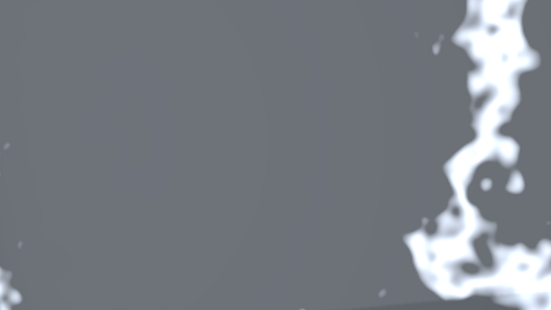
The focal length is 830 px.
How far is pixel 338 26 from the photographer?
0.187m

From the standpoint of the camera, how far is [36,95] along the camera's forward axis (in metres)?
0.182

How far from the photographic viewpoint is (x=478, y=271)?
7.46 inches

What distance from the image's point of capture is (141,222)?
0.603 ft

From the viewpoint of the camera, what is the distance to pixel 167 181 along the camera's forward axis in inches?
7.25

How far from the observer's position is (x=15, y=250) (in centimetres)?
18.2

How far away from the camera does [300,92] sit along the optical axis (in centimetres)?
18.6

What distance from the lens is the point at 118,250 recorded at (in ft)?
0.602
